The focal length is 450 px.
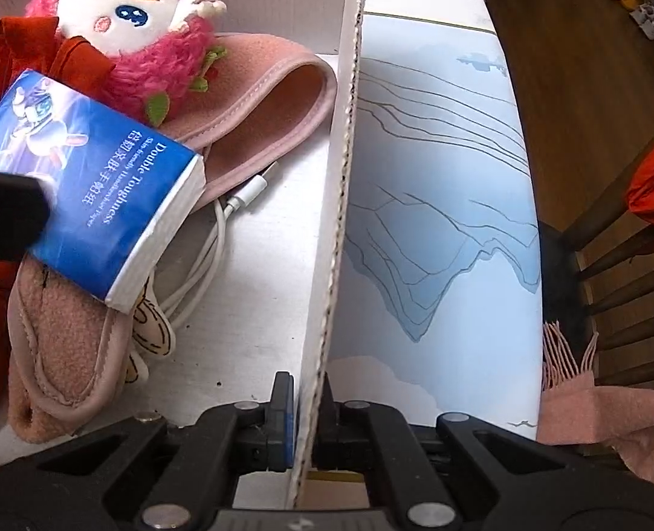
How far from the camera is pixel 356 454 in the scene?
0.09 meters

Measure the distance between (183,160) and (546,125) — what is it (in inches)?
53.54

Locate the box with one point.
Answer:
[347,114]

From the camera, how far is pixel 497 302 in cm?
20.7

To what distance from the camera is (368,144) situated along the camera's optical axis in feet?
0.78

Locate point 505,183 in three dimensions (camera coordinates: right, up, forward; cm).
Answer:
(9.9, 4.5, 23.4)

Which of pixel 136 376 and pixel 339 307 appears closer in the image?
pixel 136 376

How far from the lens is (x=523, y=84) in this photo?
4.190 feet

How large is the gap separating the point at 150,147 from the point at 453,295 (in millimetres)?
148

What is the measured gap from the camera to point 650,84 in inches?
54.69

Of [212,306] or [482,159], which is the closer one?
[212,306]

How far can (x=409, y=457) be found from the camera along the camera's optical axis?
0.234 feet

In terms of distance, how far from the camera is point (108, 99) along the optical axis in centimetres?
15.0

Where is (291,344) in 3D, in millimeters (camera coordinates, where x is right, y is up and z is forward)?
(-15, -34, 194)

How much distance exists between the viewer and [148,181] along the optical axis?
12.1 cm

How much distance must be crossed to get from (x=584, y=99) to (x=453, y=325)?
1.48m

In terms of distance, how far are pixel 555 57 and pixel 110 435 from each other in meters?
1.75

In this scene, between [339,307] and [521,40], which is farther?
[521,40]
